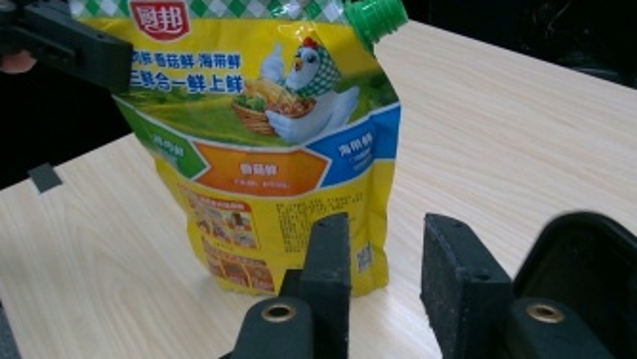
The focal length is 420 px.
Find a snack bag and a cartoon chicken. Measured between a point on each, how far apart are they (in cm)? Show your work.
Snack bag: at (260, 105), depth ≈ 19.1 cm
Cartoon chicken: at (313, 77), depth ≈ 17.9 cm
Offset across the image ≈ 2.7 cm
Depth offset = 19.1 - 17.9 = 1.2 cm
Total distance = sqrt(offset across the image^2 + depth offset^2) = sqrt(2.7^2 + 1.2^2) = 3.0 cm
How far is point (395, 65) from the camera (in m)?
0.535
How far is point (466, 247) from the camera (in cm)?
8.8
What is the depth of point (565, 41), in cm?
173.6
